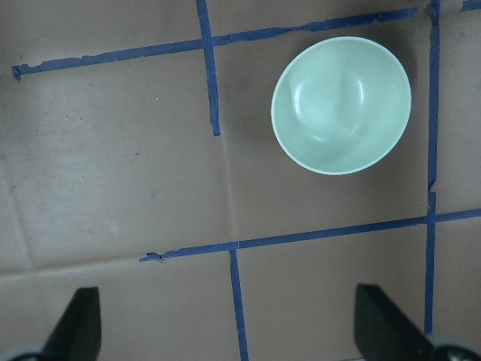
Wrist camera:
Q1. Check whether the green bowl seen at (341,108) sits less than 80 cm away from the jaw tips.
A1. yep

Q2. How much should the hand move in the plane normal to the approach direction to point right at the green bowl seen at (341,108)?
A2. right 14.5 cm, up 6.9 cm

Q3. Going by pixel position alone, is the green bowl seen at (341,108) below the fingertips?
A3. nope

